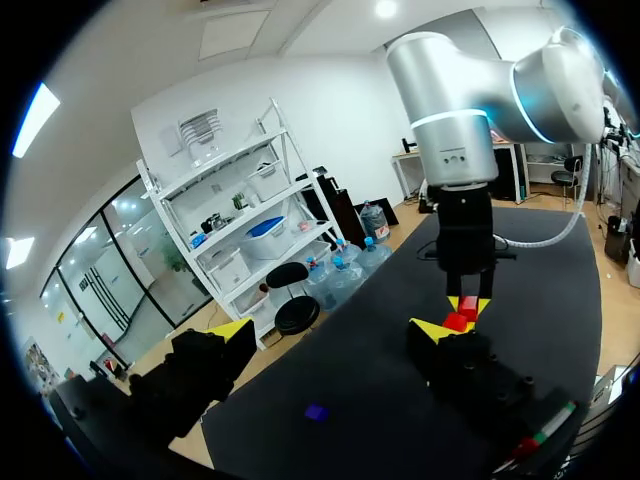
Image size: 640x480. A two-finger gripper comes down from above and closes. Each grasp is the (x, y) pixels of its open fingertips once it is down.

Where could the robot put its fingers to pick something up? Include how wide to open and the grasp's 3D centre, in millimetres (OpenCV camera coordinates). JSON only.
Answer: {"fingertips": [[316, 426], [321, 403]], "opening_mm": 53, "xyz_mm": [-20, 324, 304]}

